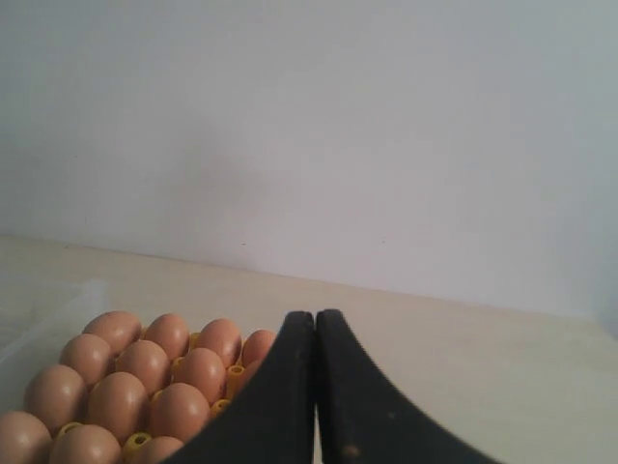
**Question:** distance camera the yellow tray at column 234, row 380
I need it in centimeters. Round it.
**Answer:** 41

**Question:** How much distance lies between the brown eggs at column 146, row 371 and the yellow tray at column 234, row 380, point to point? I need it in centimeters. Round it.
**Answer:** 7

**Question:** am i right that the spot at column 501, row 17 is further from camera than the brown eggs at column 146, row 371
**Answer:** yes

**Question:** How much distance separates the camera from the spot at column 38, row 275? I need it in centimeters. Round it.
**Answer:** 64

**Question:** Roughly how far is the spot at column 338, row 224 from the spot at column 38, row 275 in the actual scene? I need it in centimeters. Round it.
**Answer:** 41

